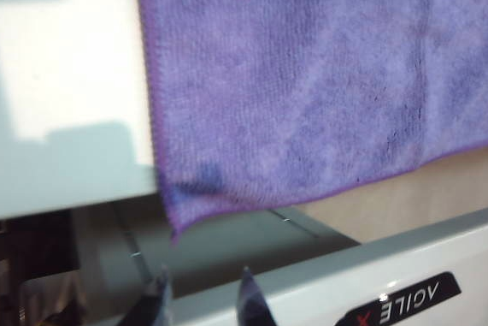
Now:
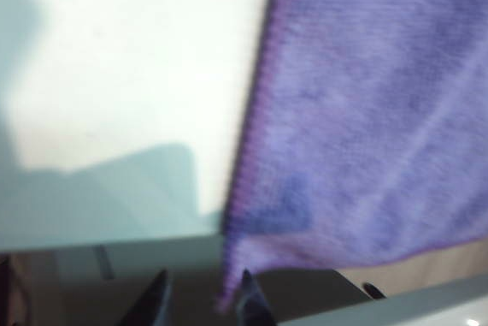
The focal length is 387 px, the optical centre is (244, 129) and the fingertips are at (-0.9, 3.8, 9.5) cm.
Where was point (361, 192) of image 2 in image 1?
[261, 144]
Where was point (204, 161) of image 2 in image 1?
[136, 134]
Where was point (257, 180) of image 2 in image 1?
[170, 148]
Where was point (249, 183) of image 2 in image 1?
[164, 151]
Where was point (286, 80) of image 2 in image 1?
[171, 78]
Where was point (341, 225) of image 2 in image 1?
[250, 171]
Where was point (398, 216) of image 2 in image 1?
[309, 159]
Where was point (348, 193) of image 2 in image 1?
[249, 147]
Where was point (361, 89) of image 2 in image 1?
[237, 72]
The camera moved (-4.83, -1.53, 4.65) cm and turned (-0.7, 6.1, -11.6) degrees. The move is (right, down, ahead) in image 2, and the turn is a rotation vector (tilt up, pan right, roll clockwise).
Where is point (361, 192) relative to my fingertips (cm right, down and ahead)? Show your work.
Same point in image 1: (261, 144)
Lens distortion: small
Corrected for the turn = (261, 144) rotated by (0.7, -6.1, 11.6) degrees = (217, 138)
Disparity in x = 217 − 361 = -144 px
Pixels from centre = 217 − 244 = -27 px
Depth = (focal length × move right − pixels from centre × move ahead) ÷ disparity = (387 × (-4.83) − (-27) × 4.65) ÷ (-144) = (-1869.21 − (-125.55)) ÷ (-144) = -1743.66 ÷ (-144) = 12.1 cm
Right of the camera = (x − centre x) × depth ÷ focal length = (361 − 244) × 12.1 ÷ 387 = 3.7 cm
Down from the camera = (y − centre y) × depth ÷ focal length = (192 − 129) × 12.1 ÷ 387 = 2.0 cm
From the fingertips = (right, down, depth) − fingertips = (3.7, 2.0, 12.1) − (-0.9, 3.8, 9.5) = (4.6, -1.8, 2.6) cm
Between the fingers? no
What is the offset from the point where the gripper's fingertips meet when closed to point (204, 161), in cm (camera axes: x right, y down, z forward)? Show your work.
Same point in image 1: (136, 134)
Lens distortion: small
Corrected for the turn = (136, 134) rotated by (0.7, -6.1, 11.6) degrees = (92, 103)
Disparity in x = 92 − 204 = -112 px
Pixels from centre = 92 − 244 = -152 px
Depth = (focal length × move right − pixels from centre × move ahead) ÷ disparity = (387 × (-4.83) − (-152) × 4.65) ÷ (-112) = (-1869.21 − (-706.8)) ÷ (-112) = -1162.41 ÷ (-112) = 10.4 cm
Right of the camera = (x − centre x) × depth ÷ focal length = (204 − 244) × 10.4 ÷ 387 = -1.1 cm
Down from the camera = (y − centre y) × depth ÷ focal length = (161 − 129) × 10.4 ÷ 387 = 0.9 cm
From the fingertips = (right, down, depth) − fingertips = (-1.1, 0.9, 10.4) − (-0.9, 3.8, 9.5) = (-0.2, -2.9, 0.9) cm
Between the fingers? no
